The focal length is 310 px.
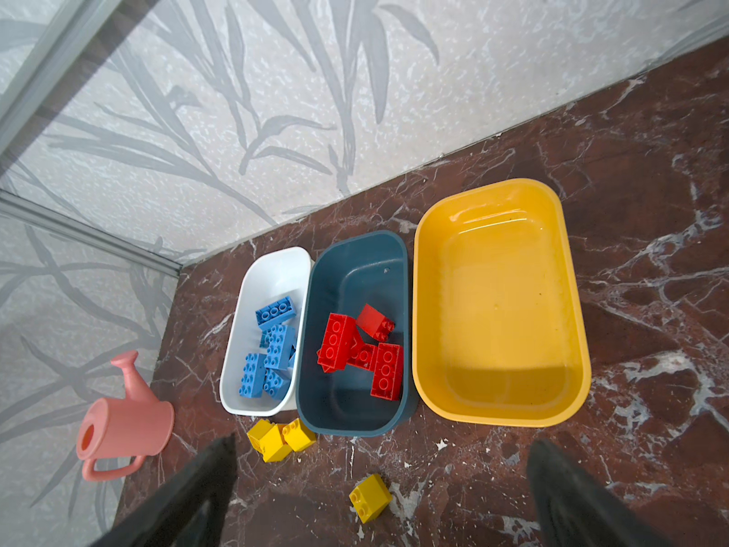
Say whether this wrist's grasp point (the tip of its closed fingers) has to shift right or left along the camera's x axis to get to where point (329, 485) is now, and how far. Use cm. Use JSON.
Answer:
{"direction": "left", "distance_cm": 5.1}

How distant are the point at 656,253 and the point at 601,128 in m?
0.170

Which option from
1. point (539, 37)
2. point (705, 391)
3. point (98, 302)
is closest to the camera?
point (705, 391)

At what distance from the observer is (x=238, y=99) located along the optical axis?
46.3 cm

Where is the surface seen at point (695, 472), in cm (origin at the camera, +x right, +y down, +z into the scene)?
(27.4, 15.3, 24.1)

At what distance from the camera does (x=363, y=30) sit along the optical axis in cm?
37.7

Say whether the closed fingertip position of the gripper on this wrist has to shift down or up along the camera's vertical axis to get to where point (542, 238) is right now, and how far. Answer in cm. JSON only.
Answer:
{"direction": "up", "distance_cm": 9.1}

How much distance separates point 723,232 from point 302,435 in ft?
1.716

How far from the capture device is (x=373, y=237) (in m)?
0.440

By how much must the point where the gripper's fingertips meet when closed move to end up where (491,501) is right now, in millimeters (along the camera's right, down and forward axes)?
(126, 167, 214)

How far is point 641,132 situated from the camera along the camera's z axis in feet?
1.153

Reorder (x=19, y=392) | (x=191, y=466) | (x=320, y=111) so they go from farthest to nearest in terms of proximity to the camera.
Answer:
(x=19, y=392) > (x=320, y=111) > (x=191, y=466)

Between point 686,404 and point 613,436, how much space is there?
64mm

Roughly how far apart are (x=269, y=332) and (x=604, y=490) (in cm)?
54.6

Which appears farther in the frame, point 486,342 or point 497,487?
point 486,342

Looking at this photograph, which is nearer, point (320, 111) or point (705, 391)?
point (705, 391)

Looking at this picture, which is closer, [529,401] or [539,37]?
[529,401]

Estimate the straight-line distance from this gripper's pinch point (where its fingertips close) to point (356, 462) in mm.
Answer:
356

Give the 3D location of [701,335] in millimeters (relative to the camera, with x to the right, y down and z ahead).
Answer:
(308, 53, 266)

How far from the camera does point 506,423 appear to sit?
0.883 feet

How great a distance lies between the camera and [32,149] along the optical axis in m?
0.557

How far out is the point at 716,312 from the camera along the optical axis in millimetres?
266

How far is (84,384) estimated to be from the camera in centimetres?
70.9

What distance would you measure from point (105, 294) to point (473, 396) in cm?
86.7

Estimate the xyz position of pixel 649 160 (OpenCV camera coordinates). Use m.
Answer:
(0.326, -0.120, 0.336)

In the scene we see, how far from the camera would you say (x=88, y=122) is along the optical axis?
0.505 meters

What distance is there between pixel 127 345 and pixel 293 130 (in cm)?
67.1
